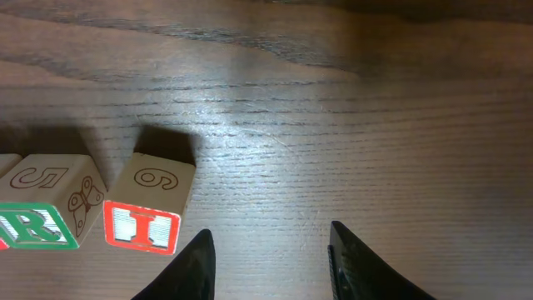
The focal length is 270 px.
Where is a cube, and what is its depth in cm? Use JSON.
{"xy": [146, 199], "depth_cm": 10.7}
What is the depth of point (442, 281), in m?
0.194
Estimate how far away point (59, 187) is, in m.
0.110
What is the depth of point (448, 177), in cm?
13.5
